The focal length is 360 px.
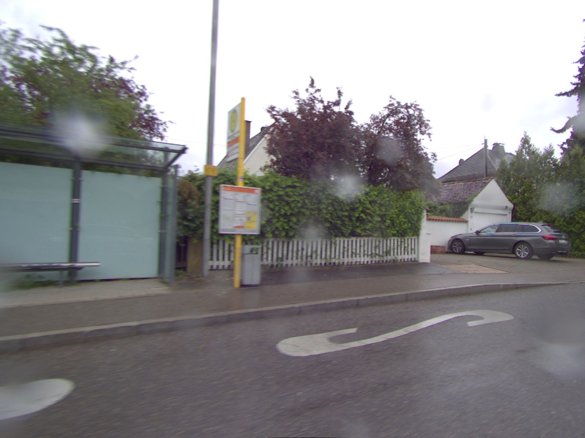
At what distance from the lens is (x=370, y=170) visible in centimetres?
1033

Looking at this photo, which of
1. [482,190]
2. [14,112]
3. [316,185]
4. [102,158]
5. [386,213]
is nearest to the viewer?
[14,112]

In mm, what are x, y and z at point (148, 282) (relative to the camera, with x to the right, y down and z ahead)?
(-2756, 1166, 7013)

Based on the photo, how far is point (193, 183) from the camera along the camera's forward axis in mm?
7863

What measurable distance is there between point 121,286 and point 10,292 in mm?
1575

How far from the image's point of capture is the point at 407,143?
11.1 meters

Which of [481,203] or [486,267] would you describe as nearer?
[486,267]

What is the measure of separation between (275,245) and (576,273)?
8731 mm

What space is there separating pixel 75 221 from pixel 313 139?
5.96 meters

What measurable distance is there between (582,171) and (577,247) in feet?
12.1

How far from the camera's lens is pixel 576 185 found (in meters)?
17.6

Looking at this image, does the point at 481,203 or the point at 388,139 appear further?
the point at 481,203

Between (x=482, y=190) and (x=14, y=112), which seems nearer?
(x=14, y=112)

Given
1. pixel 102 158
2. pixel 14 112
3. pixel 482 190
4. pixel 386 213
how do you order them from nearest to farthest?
pixel 14 112 → pixel 102 158 → pixel 386 213 → pixel 482 190

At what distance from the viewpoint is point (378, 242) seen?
1006 cm

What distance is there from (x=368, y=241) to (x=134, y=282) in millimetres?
5934

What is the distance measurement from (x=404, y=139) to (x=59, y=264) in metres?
9.21

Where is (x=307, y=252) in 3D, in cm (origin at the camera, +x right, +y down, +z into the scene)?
(38, 83, 916)

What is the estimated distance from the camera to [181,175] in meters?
7.89

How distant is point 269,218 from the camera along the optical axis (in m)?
8.63

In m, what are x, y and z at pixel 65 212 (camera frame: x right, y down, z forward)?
(-4.08, -0.11, 6.66)

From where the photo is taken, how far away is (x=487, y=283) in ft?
24.8

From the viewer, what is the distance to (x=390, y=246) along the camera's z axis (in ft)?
33.7
